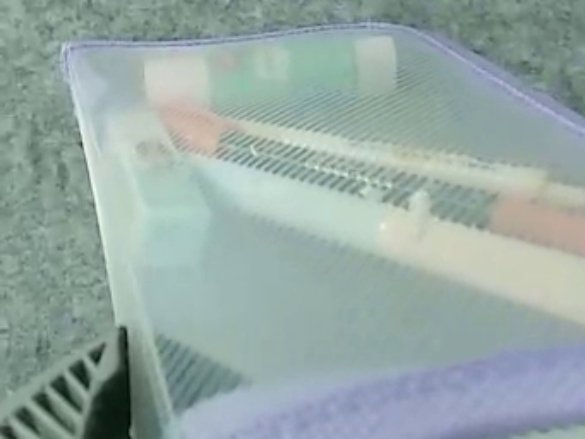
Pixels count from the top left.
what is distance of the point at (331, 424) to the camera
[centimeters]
9cm
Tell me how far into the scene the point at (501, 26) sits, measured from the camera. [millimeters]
297mm
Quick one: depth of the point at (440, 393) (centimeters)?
9cm
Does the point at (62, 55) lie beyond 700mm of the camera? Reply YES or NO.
NO
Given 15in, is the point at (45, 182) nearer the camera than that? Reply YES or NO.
YES
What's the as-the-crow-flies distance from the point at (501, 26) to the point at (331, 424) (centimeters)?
24cm
